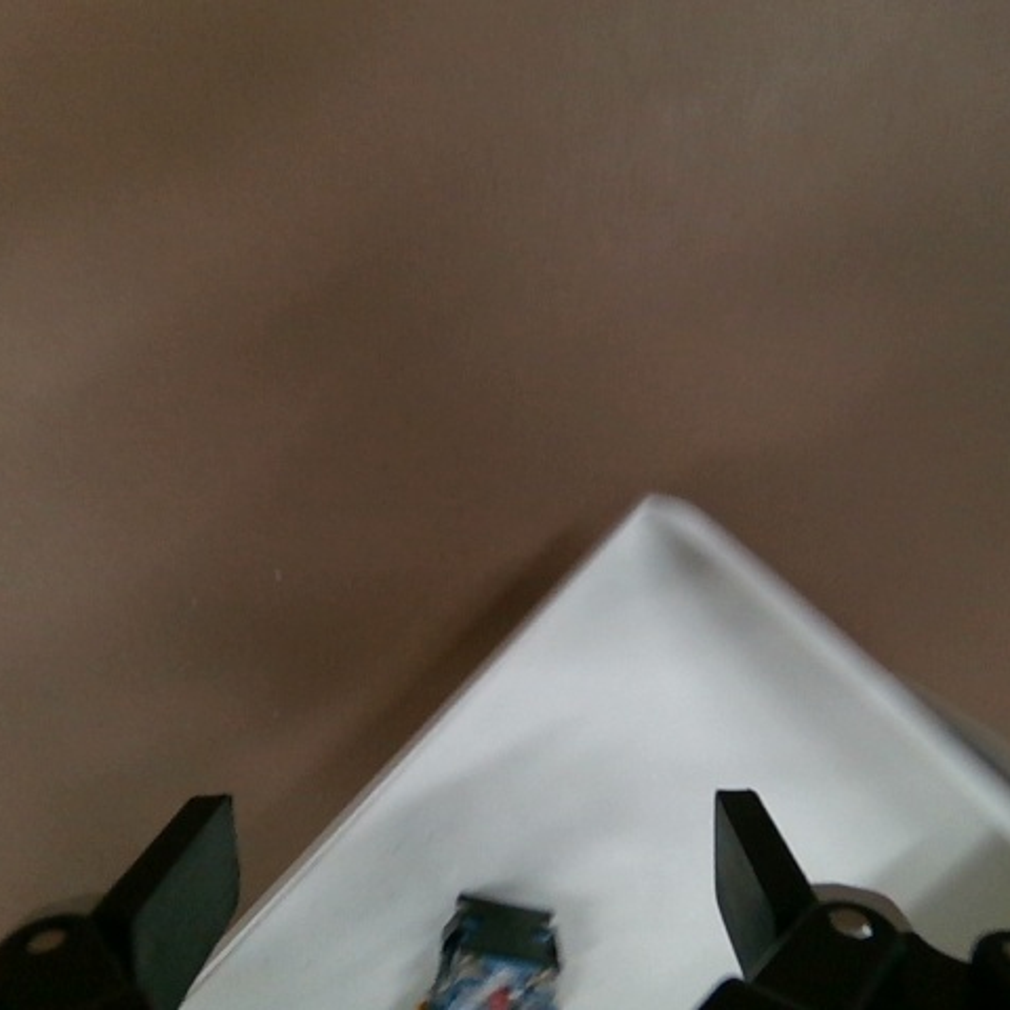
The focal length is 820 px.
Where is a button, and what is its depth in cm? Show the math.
Location: (497, 960)
Endpoints: (440, 952), (558, 952)
Size in pixels = 558 - 440 = 118 px
Actual size ≈ 4.1 cm
Distance from the camera = focal length × actual size / size in pixels = 820 × 4.1 / 118 = 28.5 cm
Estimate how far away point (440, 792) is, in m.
0.279
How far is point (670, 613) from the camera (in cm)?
28.5
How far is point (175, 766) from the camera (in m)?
0.329
